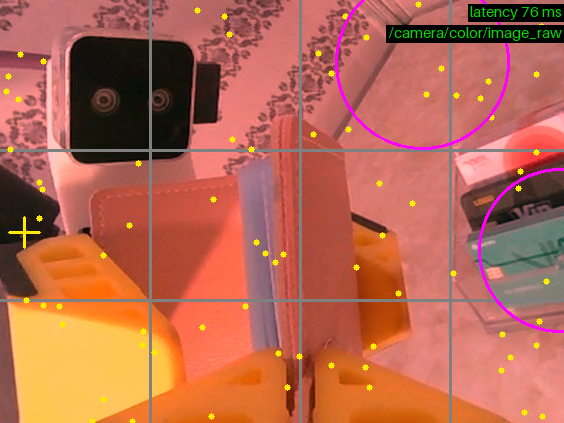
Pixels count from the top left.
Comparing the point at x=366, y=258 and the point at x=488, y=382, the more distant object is the point at x=488, y=382.
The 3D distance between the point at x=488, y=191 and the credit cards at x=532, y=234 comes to 0.050 m.
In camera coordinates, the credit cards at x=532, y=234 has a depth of 0.350 m.
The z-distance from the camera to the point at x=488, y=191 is 0.388 m.
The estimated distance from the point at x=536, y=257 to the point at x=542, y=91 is 0.218 m.
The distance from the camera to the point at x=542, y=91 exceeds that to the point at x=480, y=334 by 0.096 m.
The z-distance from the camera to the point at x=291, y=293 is 0.089 m.
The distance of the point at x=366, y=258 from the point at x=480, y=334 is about 0.290 m.
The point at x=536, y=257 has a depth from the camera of 0.353 m.
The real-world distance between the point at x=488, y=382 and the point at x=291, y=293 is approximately 0.334 m.
